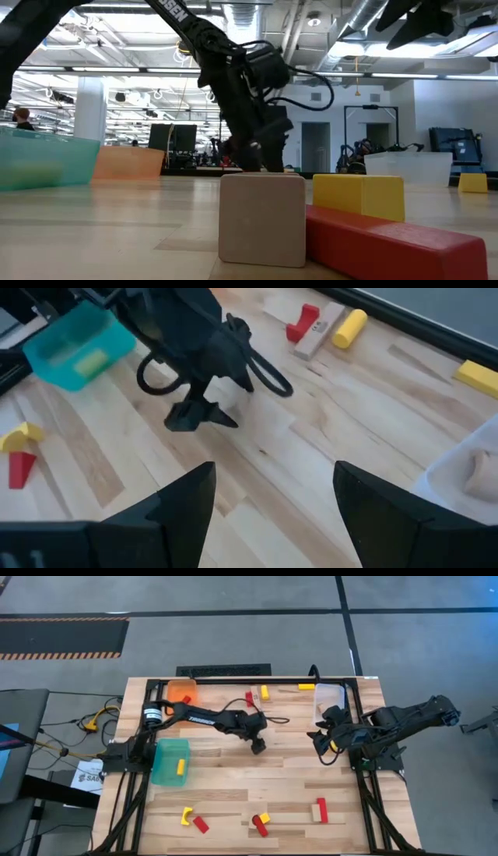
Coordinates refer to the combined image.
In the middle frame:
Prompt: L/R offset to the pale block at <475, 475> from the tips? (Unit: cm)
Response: That's 25.3 centimetres right.

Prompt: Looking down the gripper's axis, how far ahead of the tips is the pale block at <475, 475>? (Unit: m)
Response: It's 0.163 metres.

